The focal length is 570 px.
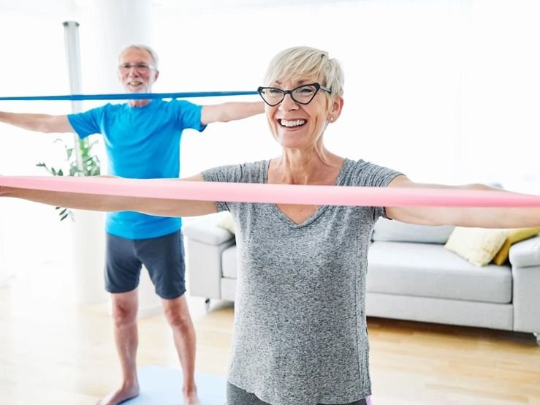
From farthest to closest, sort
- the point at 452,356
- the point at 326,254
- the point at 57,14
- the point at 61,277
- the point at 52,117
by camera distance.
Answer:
the point at 61,277 → the point at 57,14 → the point at 452,356 → the point at 52,117 → the point at 326,254

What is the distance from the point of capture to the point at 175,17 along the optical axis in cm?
540

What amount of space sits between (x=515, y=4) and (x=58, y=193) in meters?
4.05

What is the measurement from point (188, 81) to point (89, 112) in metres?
2.88

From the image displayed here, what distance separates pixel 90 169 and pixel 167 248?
177 cm

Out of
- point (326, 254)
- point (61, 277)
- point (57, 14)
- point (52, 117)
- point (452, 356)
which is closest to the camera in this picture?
point (326, 254)

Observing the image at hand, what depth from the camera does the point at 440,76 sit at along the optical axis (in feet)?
15.0

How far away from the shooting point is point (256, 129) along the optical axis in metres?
5.30

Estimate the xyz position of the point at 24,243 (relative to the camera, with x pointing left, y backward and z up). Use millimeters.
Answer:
(2265, -5241, -374)

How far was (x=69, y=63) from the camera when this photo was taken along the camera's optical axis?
4.29 m

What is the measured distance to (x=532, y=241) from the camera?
356 cm

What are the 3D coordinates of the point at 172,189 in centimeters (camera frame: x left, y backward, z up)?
(20, -116, 3)

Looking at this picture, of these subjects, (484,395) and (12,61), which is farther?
(12,61)

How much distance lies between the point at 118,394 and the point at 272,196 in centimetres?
218

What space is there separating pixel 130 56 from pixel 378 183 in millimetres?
1827

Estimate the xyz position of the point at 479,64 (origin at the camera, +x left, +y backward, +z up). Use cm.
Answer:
(-166, -446, 109)

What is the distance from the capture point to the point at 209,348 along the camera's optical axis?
11.7 feet

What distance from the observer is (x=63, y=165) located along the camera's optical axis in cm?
531

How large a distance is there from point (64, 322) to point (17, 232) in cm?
154

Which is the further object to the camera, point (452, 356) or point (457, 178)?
point (457, 178)

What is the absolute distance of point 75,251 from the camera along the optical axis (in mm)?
4375

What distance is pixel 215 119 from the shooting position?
2.51 meters

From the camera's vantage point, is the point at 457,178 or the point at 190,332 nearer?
the point at 190,332
